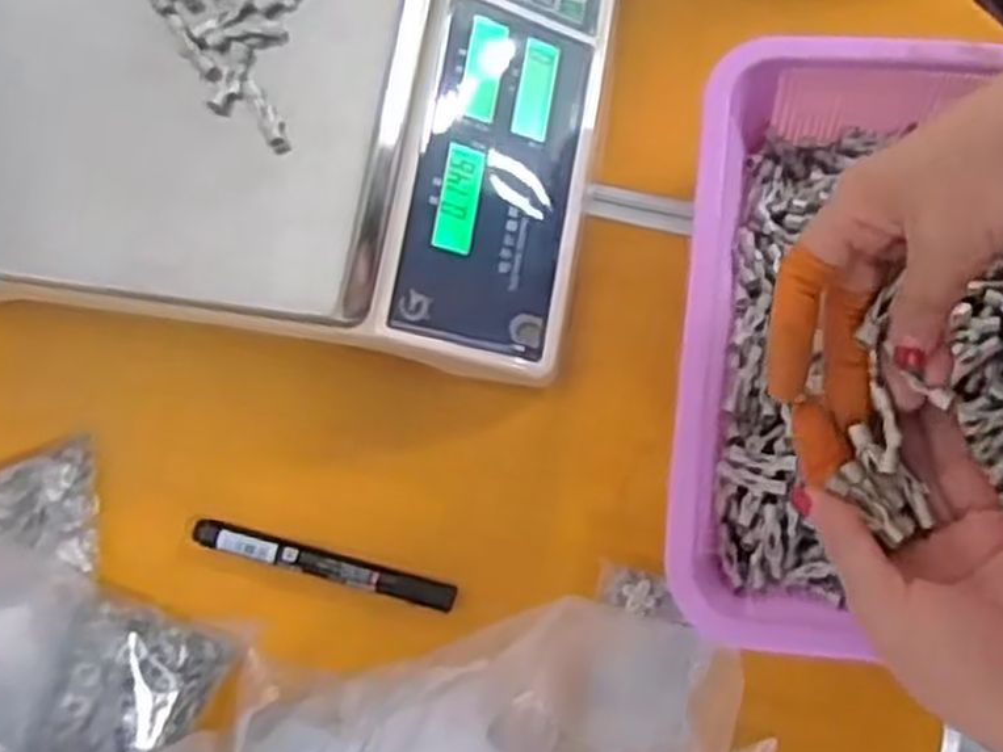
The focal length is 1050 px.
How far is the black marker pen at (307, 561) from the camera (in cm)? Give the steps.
Edge pixels: (192, 530), (456, 600)
Real size parallel to the image plane ≈ 14.4 cm
Size in pixels = √((456 − 192)² + (600 − 530)²) = 273 px
Depth = focal length × real size / size in pixels = 1050 × 14.4 / 273 = 55.4 cm
